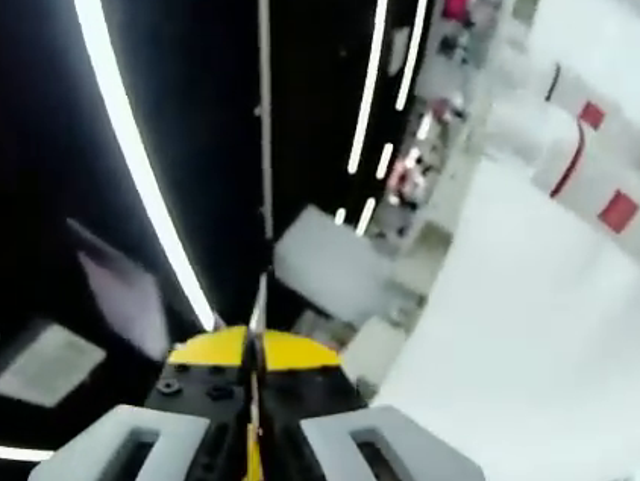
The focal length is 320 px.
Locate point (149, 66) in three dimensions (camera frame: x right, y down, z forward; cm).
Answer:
(-122.0, -126.8, 186.3)

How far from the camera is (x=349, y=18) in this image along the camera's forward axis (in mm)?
3508

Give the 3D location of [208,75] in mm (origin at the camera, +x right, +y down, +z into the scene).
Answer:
(-932, -1426, 2400)

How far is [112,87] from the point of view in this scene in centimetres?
144.9

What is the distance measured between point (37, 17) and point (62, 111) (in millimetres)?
676

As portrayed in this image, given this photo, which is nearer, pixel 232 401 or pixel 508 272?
pixel 232 401

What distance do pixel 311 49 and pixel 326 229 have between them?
8.247 ft

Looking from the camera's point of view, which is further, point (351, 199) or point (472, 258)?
point (351, 199)

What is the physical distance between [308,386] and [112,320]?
3.989 feet

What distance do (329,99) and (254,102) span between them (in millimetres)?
1538

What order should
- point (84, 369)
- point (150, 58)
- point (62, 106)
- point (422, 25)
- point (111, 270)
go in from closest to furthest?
1. point (111, 270)
2. point (62, 106)
3. point (150, 58)
4. point (84, 369)
5. point (422, 25)

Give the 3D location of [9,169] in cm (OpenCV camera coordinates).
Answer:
(-193.0, -37.4, 129.0)

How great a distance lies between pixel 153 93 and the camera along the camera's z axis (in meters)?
2.06

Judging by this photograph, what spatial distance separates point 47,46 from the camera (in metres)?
1.08

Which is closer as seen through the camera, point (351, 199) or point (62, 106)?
point (62, 106)

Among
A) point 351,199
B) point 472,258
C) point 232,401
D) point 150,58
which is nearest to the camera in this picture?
point 232,401

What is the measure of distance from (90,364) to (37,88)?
9.275ft

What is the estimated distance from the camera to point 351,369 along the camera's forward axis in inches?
75.88

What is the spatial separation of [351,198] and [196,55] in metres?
4.21

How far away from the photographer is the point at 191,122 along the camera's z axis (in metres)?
2.58

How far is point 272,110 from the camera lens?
3355mm

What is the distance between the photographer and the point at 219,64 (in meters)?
2.42

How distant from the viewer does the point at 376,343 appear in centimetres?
202.1
